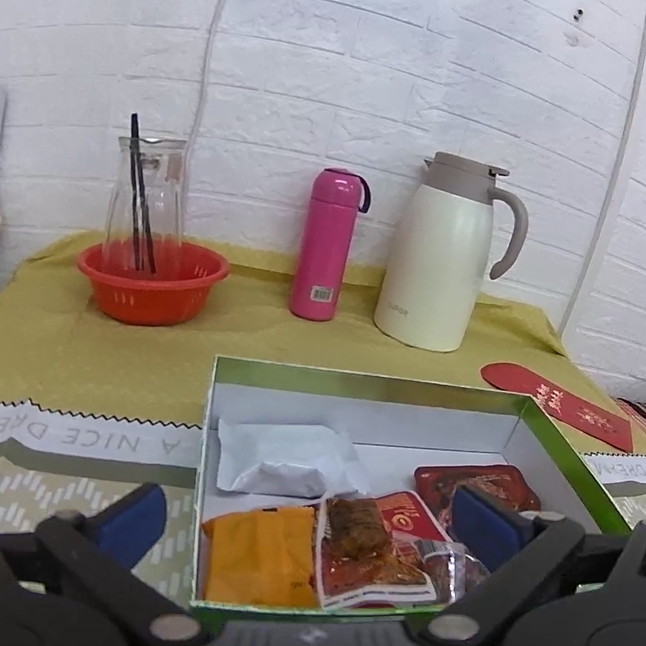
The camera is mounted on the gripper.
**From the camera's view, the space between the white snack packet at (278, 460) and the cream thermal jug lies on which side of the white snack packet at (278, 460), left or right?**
Right

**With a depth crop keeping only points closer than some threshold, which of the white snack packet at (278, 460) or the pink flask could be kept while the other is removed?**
The white snack packet

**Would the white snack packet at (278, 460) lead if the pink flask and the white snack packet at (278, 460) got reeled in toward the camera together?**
Yes

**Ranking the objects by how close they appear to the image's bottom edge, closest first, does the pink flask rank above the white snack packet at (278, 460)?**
No

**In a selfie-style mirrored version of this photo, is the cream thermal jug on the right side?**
No

